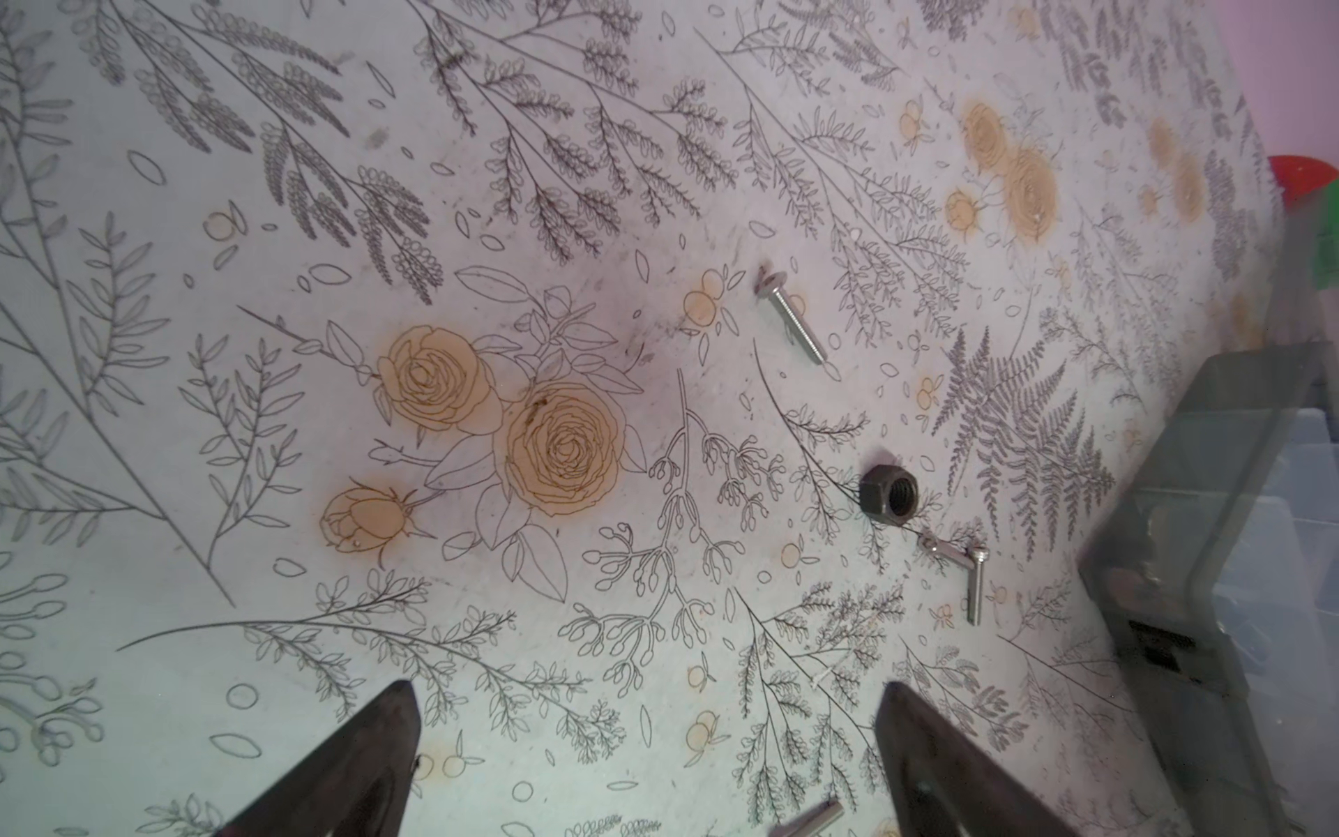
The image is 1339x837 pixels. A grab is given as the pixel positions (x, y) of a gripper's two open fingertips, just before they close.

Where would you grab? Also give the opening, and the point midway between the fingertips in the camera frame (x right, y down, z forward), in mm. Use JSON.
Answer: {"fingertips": [[875, 550], [888, 437]], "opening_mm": 44, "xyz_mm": [94, 23, 194]}

